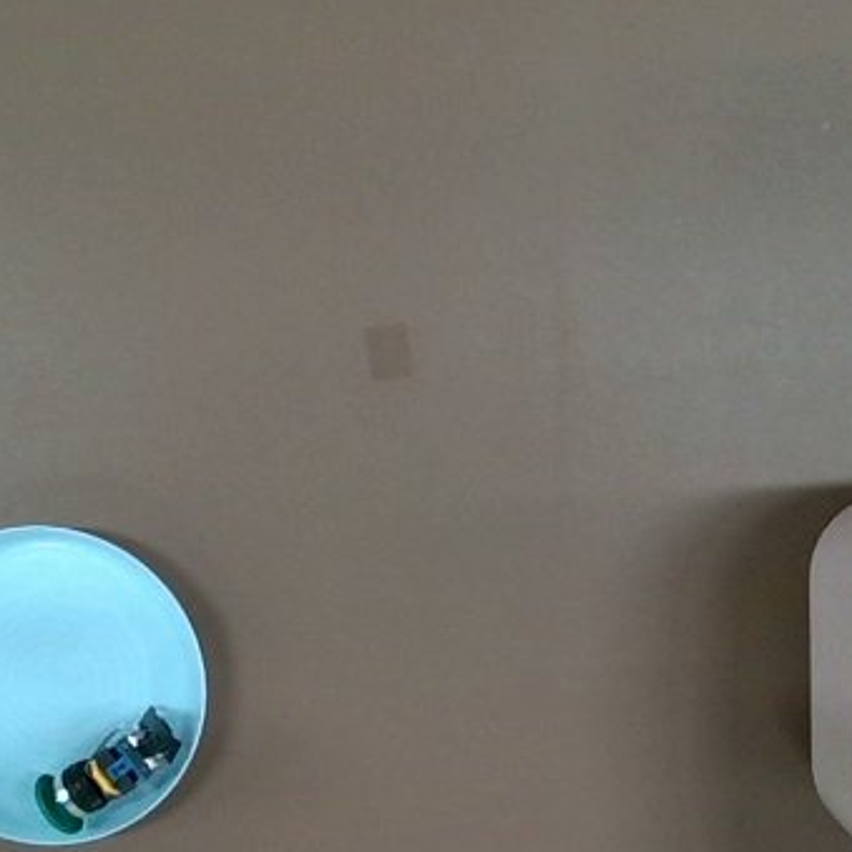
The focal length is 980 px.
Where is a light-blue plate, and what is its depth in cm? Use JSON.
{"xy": [8, 659], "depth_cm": 56.7}
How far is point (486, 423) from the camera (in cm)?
54.5
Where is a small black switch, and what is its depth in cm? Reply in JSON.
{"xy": [114, 770], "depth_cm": 53.3}
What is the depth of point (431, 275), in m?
0.537
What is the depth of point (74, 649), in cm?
56.4
